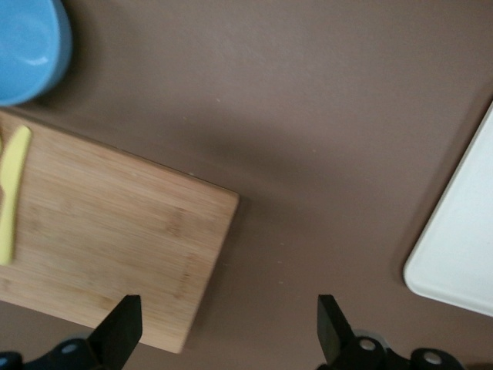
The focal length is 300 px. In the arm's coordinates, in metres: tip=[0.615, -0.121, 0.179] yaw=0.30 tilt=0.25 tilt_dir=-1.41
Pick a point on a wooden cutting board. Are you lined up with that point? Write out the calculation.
Wooden cutting board: at (113, 225)
Spot straight below the gripper: (245, 188)
Offset right in the image ≈ -0.153 m
Offset up in the image ≈ -0.037 m
Image right, in the arm's axes = (cos(yaw), sin(yaw)) = (cos(0.30), sin(0.30)) = (0.955, 0.296)
Image up, in the arm's axes = (-sin(yaw), cos(yaw)) = (-0.296, 0.955)
Move = offset right × image right + offset up × image up = -0.153 × (0.955, 0.296) + (-0.037) × (-0.296, 0.955) = (-0.135, -0.081) m
Goal = tip + move = (0.615, -0.121) + (-0.135, -0.081) = (0.480, -0.202) m
Distance to move = √((-0.135)² + (-0.081)²) = 0.157 m
Lined up (within 0.02 m)? 0.157 ≥ 0.02, so no
